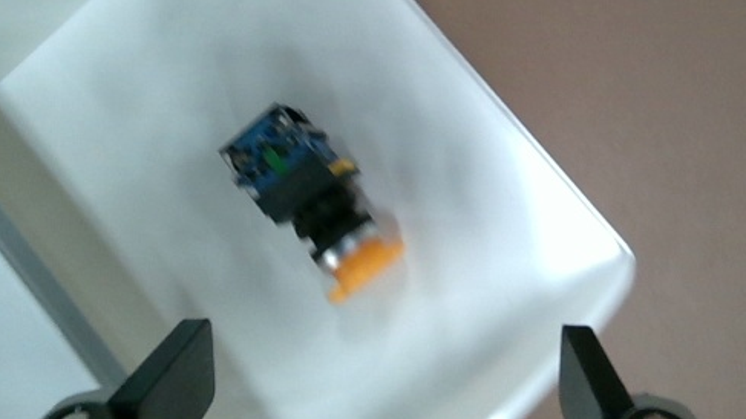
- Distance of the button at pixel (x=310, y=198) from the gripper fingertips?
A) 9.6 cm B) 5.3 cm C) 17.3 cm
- A) 9.6 cm
